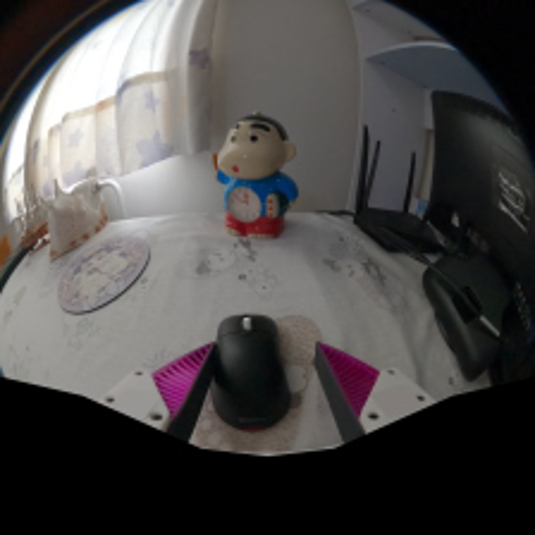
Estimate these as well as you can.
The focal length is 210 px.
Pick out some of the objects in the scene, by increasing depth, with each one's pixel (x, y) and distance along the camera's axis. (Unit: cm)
- beige mouse pad: [309, 423]; 14.2 cm
- cartoon boy figurine clock: [249, 163]; 27.9 cm

